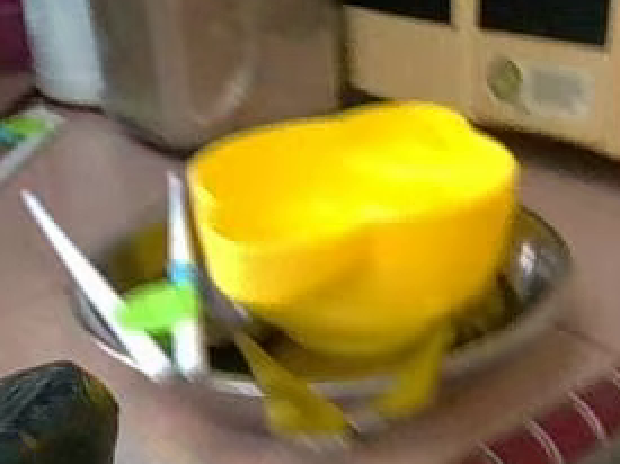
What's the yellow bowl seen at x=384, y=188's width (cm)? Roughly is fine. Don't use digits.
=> nine centimetres
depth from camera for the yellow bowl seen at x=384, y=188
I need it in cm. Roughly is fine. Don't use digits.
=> thirty-four centimetres
